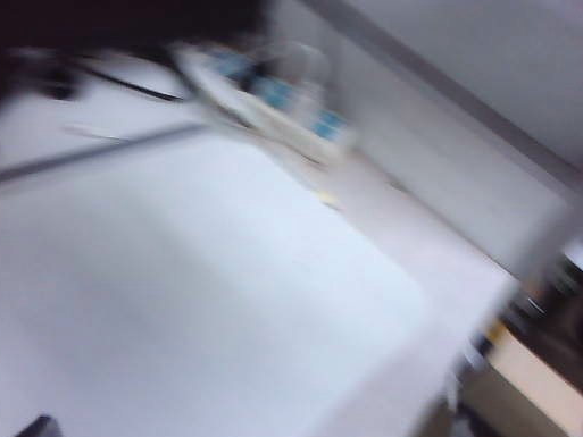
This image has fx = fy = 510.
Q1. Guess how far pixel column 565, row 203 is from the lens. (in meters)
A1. Roughly 0.627m.

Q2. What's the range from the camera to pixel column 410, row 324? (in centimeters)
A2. Roughly 48.9cm.

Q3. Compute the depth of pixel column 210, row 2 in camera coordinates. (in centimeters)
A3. Roughly 51.4cm.

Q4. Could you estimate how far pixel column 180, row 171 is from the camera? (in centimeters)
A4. Roughly 51.4cm.

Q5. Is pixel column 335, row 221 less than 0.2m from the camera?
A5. No.

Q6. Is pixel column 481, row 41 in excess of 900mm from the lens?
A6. No.

